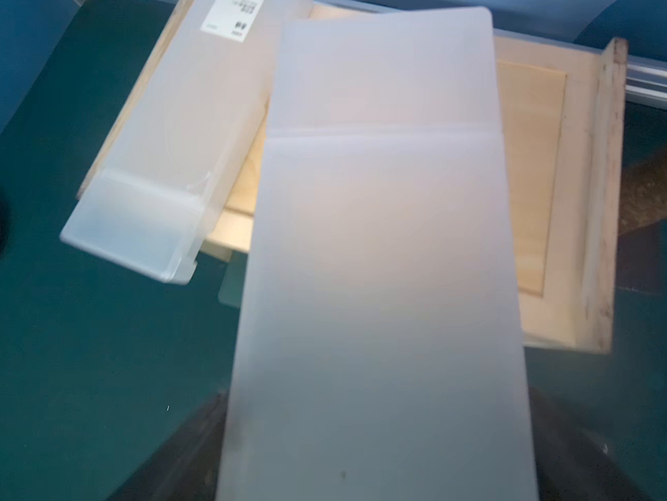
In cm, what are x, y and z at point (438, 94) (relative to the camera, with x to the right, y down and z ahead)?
(3.2, -4.5, 10.2)

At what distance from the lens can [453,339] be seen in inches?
3.45

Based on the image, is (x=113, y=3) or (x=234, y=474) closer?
(x=234, y=474)

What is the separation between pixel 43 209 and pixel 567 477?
626mm

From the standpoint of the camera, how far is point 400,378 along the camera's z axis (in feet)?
0.290

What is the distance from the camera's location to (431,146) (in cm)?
9.9

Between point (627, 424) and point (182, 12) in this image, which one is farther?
point (627, 424)

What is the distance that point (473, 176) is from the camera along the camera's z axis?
9.4cm

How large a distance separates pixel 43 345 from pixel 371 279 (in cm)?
52.1

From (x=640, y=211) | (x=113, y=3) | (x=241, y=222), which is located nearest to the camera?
(x=241, y=222)

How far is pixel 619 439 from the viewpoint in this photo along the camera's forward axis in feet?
1.148

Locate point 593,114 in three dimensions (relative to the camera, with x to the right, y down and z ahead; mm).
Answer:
(175, -85, 214)

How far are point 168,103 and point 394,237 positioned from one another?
0.197 meters

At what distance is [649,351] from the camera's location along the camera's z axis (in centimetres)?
36.1

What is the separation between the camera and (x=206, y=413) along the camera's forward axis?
8.7 cm

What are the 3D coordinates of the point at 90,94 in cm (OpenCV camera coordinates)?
(-36.4, -22.2, 54.3)

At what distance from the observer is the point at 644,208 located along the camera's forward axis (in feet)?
0.919

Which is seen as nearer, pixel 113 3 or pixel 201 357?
pixel 201 357

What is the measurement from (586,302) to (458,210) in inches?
5.68

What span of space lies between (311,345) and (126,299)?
44.2cm

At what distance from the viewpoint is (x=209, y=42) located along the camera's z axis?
0.762 ft

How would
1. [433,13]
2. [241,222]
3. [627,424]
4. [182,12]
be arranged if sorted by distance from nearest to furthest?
1. [433,13]
2. [241,222]
3. [182,12]
4. [627,424]

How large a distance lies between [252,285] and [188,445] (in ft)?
0.121
